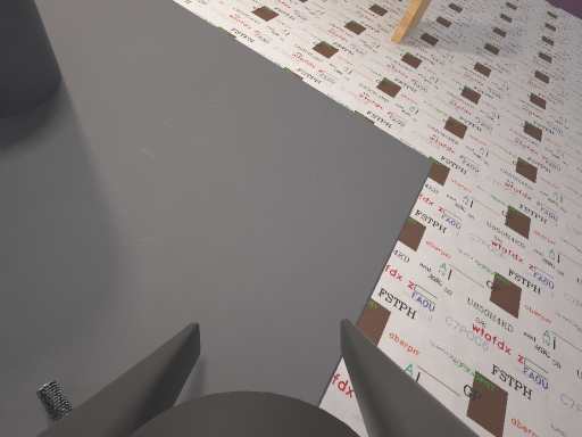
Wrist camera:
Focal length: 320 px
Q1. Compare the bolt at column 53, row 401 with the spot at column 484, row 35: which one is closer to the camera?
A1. bolt at column 53, row 401

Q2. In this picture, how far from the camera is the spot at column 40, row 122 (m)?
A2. 0.217

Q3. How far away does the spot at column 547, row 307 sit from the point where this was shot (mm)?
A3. 1089

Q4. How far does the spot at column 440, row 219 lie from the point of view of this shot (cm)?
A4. 118.9

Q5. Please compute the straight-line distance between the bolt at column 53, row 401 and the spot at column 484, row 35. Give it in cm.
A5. 297.5

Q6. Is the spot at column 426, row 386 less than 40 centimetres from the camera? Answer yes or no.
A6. No.

